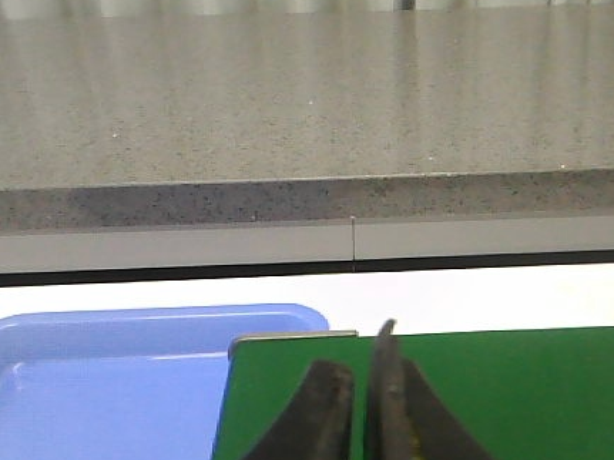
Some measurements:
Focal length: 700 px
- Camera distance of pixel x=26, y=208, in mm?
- Estimated at 610 mm.
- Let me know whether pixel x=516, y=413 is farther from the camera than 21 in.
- no
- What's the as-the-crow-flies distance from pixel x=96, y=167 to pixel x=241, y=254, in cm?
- Around 14.5 cm, point to point.
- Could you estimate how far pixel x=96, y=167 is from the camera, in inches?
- I'd estimate 24.8 in.
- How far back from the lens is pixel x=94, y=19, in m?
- Close to 1.155 m.
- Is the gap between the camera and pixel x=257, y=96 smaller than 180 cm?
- yes
